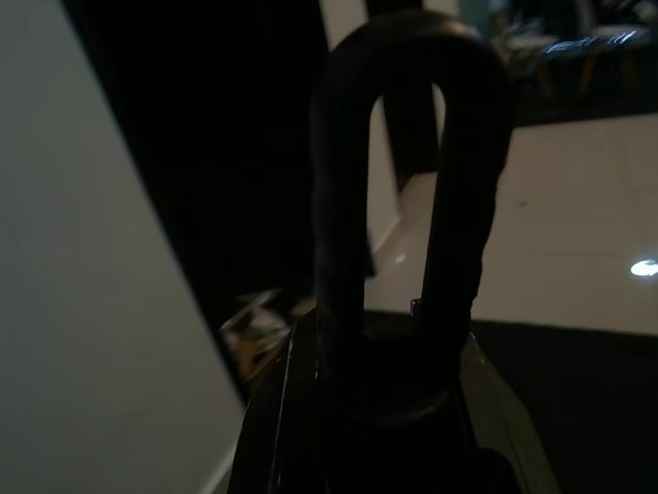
Estimate how far the surface at (284, 381) lies from the surface at (92, 97) in the physical scene. Roughly is fine.
They're about 72 cm apart.

farther from camera: the surface at (92, 97) than the surface at (467, 431)? True or false?
True

Which is nearer in depth, the surface at (111, 87) or the surface at (456, 405)?
The surface at (456, 405) is closest.

